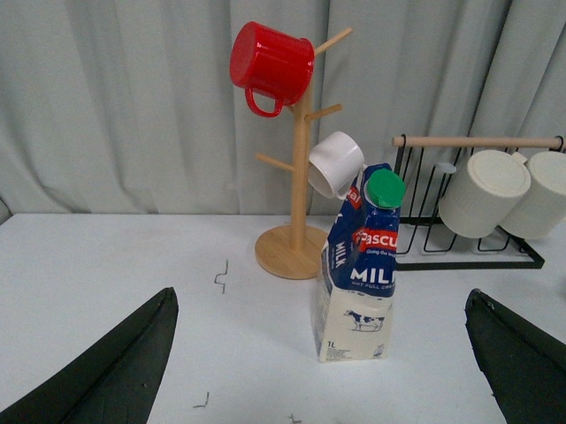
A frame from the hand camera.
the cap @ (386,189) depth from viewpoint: 28.2 cm
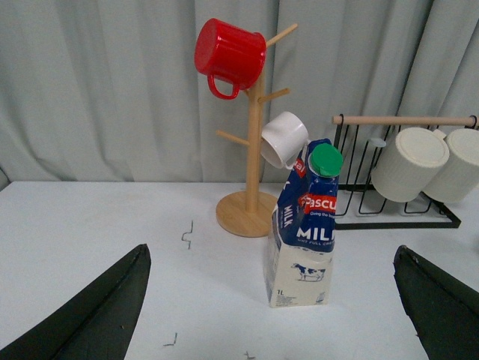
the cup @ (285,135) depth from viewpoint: 46.3 cm
